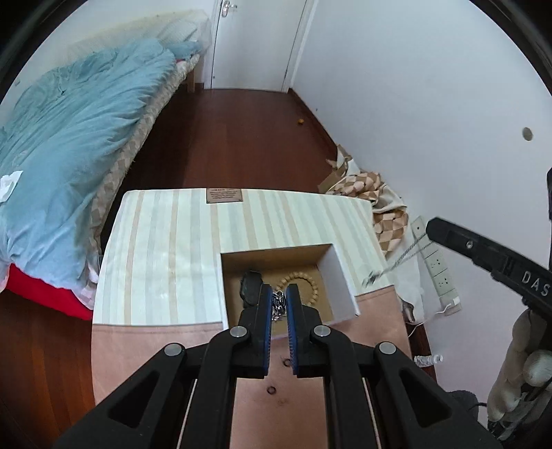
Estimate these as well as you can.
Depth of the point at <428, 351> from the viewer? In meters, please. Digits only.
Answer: 0.667
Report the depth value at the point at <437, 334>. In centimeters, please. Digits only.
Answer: 64.4
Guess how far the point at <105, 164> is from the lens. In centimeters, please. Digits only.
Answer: 34.3
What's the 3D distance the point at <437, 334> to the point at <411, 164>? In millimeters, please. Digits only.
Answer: 768
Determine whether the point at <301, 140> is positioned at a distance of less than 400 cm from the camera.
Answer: yep
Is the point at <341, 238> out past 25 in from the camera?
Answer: nope
